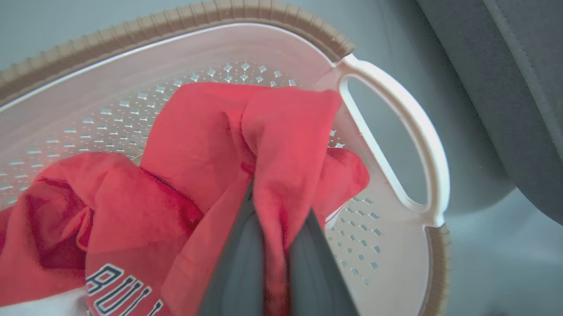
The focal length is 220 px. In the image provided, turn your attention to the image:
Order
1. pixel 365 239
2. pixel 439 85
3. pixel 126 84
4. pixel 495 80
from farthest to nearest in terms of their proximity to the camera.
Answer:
pixel 439 85 → pixel 495 80 → pixel 365 239 → pixel 126 84

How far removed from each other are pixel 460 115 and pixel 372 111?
139 millimetres

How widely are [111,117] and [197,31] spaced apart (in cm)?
8.8

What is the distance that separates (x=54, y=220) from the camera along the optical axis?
0.14 meters

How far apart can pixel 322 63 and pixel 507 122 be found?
0.27 m

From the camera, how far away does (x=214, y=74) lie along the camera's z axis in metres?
0.15

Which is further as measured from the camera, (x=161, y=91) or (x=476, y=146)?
(x=476, y=146)

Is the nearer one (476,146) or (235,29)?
(235,29)

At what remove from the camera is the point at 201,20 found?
4.33 inches

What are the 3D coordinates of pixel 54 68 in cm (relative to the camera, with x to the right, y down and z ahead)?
(-10.8, -4.0, 9.6)

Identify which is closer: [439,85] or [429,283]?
[429,283]

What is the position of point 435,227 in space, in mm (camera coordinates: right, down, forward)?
(82, 40, 111)

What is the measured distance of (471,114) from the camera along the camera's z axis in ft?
1.05

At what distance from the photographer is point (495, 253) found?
32.3 cm

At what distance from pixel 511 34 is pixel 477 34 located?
0.03 metres

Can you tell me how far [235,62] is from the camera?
0.14m

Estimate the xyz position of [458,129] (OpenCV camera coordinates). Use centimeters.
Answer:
(27.1, -3.5, 31.8)

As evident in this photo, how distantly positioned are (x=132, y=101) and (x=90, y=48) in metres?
0.05

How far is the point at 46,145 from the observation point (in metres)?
0.13

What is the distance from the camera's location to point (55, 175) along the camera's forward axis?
14.5 centimetres

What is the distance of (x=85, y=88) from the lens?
0.375ft

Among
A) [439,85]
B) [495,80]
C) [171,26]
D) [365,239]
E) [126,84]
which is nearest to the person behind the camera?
[171,26]

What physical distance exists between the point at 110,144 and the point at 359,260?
0.718ft
